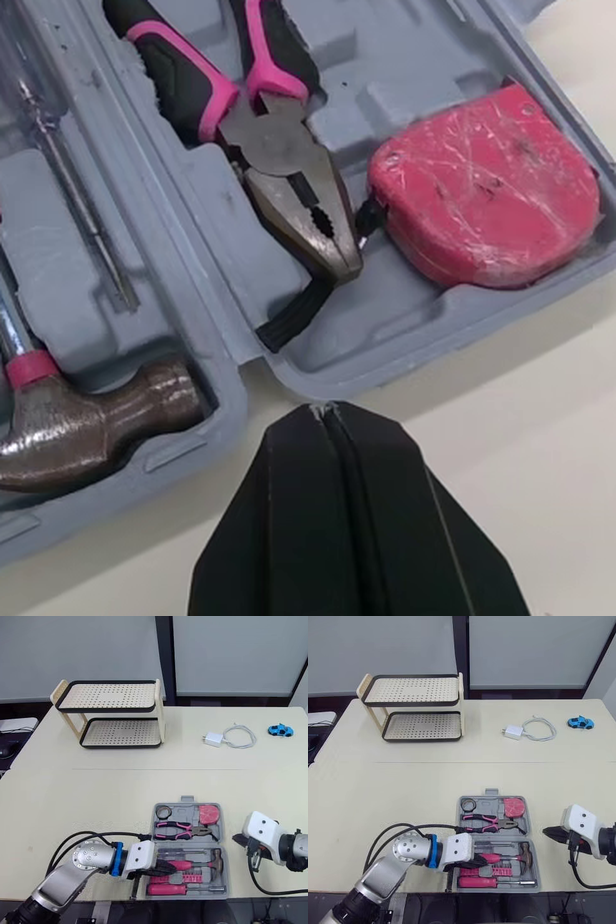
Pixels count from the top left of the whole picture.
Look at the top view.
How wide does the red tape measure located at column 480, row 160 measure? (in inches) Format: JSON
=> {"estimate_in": 2}
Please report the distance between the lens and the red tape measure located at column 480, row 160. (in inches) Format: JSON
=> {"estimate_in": 7}
